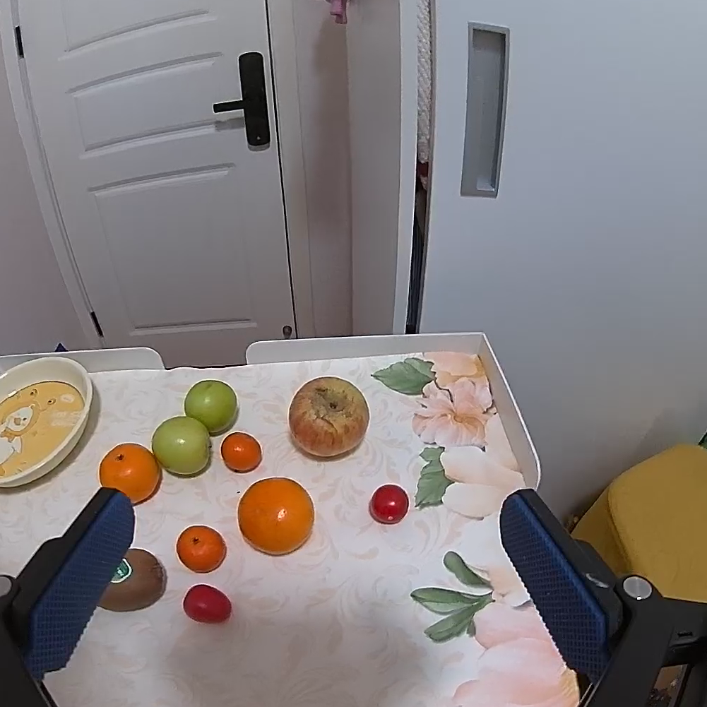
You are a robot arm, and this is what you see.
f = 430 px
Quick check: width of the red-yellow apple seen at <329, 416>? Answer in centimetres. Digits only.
6.9
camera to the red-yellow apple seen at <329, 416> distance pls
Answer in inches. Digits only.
14.1
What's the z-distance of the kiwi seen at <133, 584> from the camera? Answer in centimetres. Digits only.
26.8
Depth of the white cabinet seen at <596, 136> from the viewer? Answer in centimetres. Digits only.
36.7
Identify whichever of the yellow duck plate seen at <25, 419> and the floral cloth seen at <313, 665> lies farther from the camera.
yellow duck plate
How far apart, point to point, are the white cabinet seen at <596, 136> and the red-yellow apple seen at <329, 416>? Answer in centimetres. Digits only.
43.7
